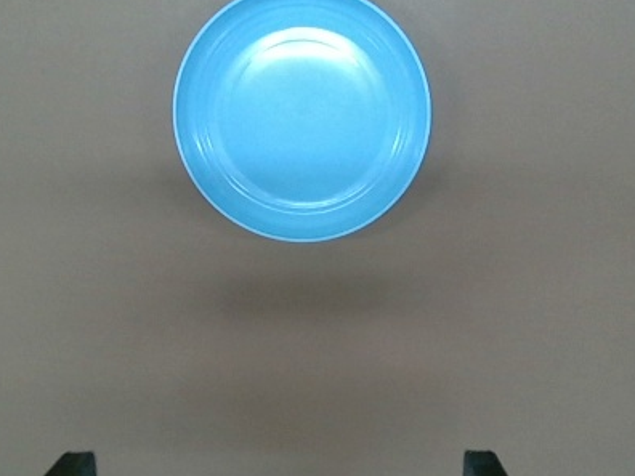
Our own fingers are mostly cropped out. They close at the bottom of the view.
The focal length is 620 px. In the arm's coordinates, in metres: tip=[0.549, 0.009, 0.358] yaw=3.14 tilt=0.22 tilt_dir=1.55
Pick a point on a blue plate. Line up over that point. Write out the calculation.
Blue plate: pixel (303, 93)
Spot straight below the gripper: (309, 173)
Offset right in the picture ≈ -0.002 m
Offset up in the picture ≈ 0.064 m
Picture right, in the arm's axes = (cos(yaw), sin(yaw)) = (cos(3.14), sin(3.14)) = (-1.000, 0.002)
Picture up, in the arm's axes = (-sin(yaw), cos(yaw)) = (-0.002, -1.000)
Move = offset right × picture right + offset up × picture up = -0.002 × (-1.000, 0.002) + 0.064 × (-0.002, -1.000) = (0.002, -0.064) m
Goal = tip + move = (0.549, 0.009) + (0.002, -0.064) = (0.551, -0.055) m
Distance to move = √(0.002² + (-0.064)²) = 0.064 m
Already lined up (within 0.02 m)? 0.064 ≥ 0.02, so no
